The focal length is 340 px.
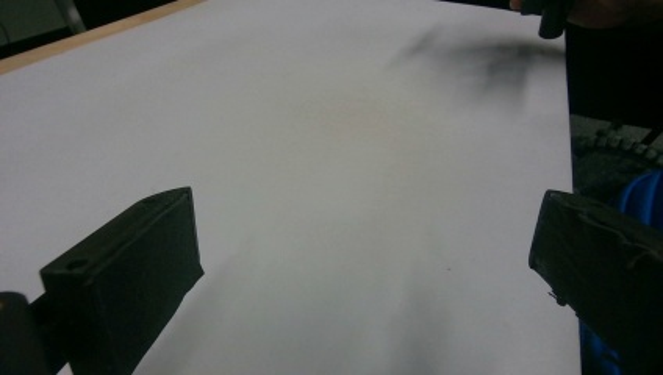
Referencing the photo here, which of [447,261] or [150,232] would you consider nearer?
[150,232]

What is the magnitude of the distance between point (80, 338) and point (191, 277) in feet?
0.090

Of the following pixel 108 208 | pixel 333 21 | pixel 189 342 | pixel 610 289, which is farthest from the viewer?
pixel 333 21

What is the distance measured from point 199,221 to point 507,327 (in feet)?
0.569

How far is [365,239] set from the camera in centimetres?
19.5

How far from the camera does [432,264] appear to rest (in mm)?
184

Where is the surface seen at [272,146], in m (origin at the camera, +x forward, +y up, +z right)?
(0.257, 0.032, -0.044)

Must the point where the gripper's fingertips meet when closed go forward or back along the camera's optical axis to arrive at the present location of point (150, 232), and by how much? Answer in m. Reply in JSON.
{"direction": "back", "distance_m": 0.043}

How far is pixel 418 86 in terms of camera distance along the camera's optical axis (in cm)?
33.1

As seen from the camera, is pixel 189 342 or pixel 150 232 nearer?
pixel 150 232

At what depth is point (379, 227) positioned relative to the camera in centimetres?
20.2

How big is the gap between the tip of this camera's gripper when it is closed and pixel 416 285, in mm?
82

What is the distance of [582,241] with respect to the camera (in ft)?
0.237

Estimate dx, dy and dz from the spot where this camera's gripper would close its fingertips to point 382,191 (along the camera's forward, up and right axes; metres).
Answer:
(0.111, 0.005, 0.024)

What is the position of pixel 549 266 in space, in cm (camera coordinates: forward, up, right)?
(8.2, -1.9, 5.3)

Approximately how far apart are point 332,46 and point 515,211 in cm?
28.5

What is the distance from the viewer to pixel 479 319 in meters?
0.162

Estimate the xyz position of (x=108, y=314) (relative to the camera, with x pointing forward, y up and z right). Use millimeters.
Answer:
(59, -22, -39)

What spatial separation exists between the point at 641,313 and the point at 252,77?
0.336m

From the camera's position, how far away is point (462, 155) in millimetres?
254

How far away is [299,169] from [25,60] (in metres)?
0.394

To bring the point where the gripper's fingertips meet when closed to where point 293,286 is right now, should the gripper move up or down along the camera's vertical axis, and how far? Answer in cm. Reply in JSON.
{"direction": "down", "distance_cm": 4.3}

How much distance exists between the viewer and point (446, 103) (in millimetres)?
307

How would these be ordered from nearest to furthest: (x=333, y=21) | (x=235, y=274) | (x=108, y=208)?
(x=235, y=274), (x=108, y=208), (x=333, y=21)

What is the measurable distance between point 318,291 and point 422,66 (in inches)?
11.24

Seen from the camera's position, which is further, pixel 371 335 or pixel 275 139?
pixel 275 139

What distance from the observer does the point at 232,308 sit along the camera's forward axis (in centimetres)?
16.3
